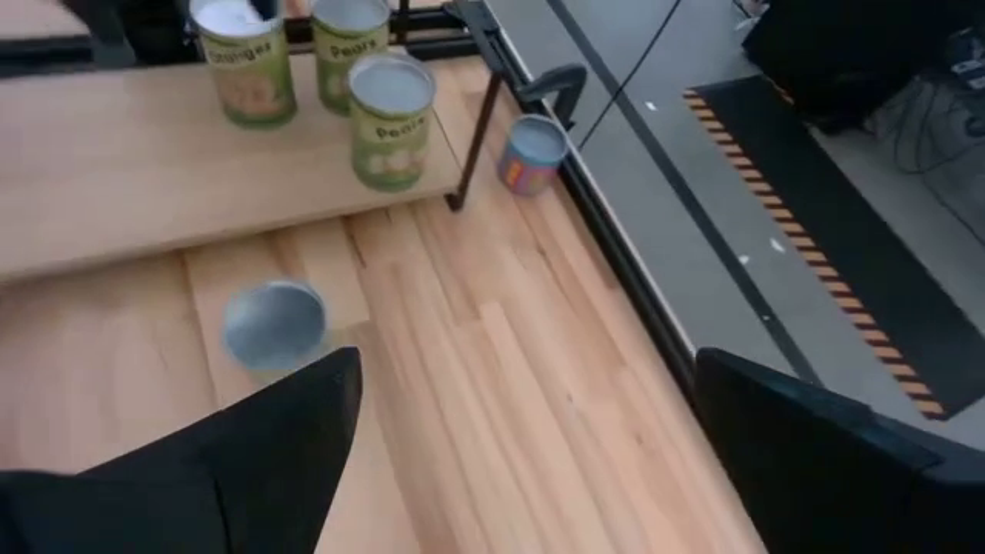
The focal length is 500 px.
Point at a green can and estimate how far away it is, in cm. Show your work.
Pixel: (243, 40)
Endpoints: (211, 68), (288, 53)
Span in pixels = sqrt((288 - 211)^2 + (68 - 53)^2) = 78 px
Real span: about 6.2 cm
Depth = focal length * real span / span in pixels = 500 * 6.2 / 78 = 39.7 cm
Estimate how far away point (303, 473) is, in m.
0.079
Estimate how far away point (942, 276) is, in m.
1.889
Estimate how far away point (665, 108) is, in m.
2.004
